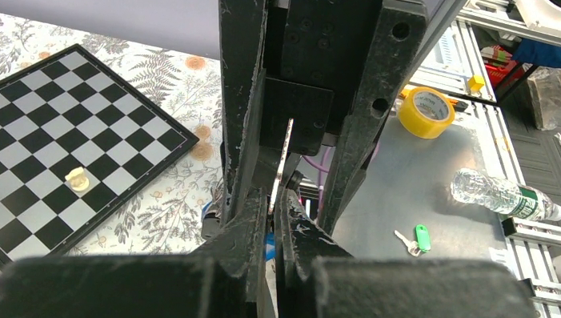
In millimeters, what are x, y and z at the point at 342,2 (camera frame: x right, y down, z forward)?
(27, -69, 150)

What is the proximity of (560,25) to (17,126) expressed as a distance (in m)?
1.390

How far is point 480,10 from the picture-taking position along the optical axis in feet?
3.394

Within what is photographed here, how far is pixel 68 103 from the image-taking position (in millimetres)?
574

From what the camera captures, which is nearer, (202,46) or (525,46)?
(202,46)

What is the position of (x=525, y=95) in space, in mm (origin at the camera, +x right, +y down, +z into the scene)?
(1576, -407, 2181)

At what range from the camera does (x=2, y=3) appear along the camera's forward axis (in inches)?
26.82

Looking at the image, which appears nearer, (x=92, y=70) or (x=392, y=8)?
(x=392, y=8)

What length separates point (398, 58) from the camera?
146 millimetres

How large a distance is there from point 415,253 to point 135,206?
1.511ft

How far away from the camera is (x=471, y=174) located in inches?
24.67

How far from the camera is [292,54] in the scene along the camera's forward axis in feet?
0.556

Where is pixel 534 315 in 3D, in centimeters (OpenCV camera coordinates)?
(2.3, 1.4, 3.1)

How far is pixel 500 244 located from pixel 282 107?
2.040 ft

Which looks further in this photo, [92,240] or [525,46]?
[525,46]

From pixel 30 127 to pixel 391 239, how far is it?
2.016 ft

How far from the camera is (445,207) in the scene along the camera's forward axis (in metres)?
0.644

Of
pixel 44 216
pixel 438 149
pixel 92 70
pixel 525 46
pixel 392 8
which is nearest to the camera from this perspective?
pixel 392 8

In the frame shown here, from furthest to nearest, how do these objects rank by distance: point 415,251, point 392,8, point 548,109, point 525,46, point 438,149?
1. point 548,109
2. point 525,46
3. point 438,149
4. point 415,251
5. point 392,8

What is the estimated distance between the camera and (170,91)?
65.5 cm

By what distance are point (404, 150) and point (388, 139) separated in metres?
0.038

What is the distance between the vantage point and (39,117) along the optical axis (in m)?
0.550

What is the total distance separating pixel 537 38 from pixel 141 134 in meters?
1.164
